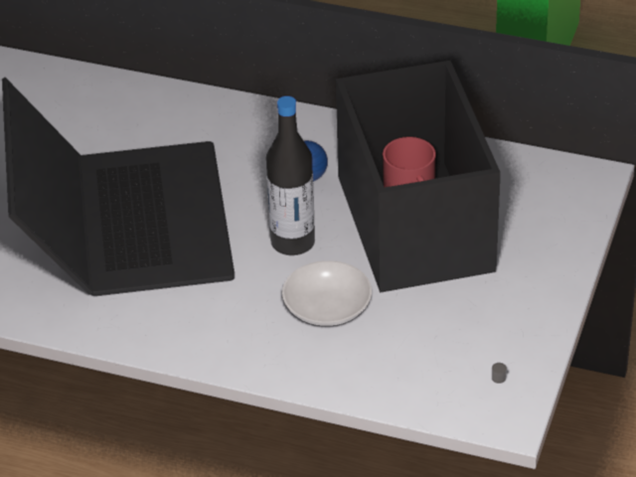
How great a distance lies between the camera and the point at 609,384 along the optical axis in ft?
13.845

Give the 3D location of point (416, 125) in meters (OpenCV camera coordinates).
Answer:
(0.171, -0.195, 3.698)

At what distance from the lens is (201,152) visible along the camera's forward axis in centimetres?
379.3

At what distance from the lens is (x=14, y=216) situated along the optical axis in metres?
3.403

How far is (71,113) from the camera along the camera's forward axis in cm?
390.2

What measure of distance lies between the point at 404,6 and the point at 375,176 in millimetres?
1803

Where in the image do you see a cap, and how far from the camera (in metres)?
[499,373], 3.360 metres

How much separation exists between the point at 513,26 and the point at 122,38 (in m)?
1.019

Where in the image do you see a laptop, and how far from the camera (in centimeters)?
(116, 207), 369.0 centimeters

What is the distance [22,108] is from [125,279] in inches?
14.11

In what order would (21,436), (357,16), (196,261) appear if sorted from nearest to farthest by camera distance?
(196,261)
(357,16)
(21,436)

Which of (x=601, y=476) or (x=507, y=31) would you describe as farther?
(x=507, y=31)

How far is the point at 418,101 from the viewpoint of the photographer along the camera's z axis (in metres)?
3.663

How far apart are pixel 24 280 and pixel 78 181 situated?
0.234 meters

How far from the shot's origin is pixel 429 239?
3.480m

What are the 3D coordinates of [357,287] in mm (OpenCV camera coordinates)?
(65, 81, 3525)

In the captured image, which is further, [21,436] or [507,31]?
[507,31]

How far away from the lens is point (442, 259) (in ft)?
11.537

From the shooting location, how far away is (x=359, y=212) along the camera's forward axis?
3.597 m
